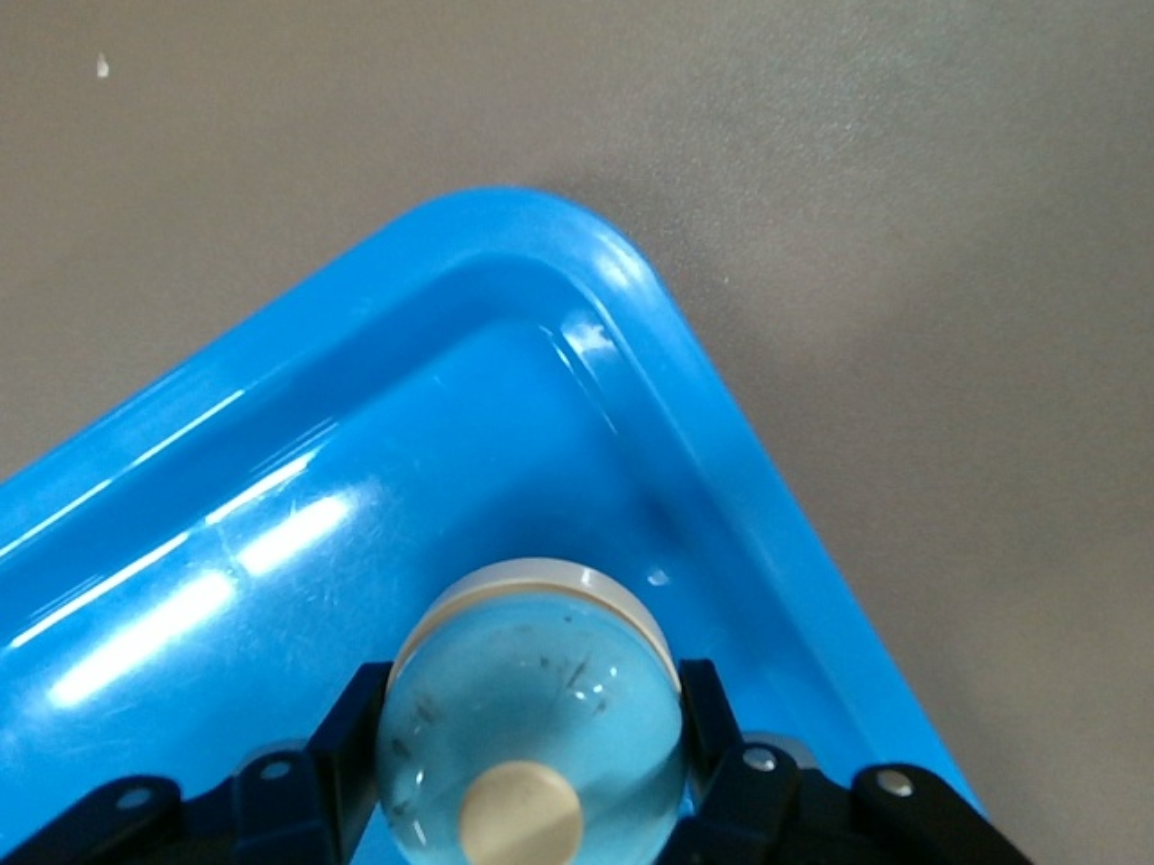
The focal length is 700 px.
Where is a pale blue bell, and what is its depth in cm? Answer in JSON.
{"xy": [532, 719], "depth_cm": 11.4}
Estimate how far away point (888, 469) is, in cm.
17.1
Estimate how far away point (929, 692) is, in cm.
17.7
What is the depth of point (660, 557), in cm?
17.0
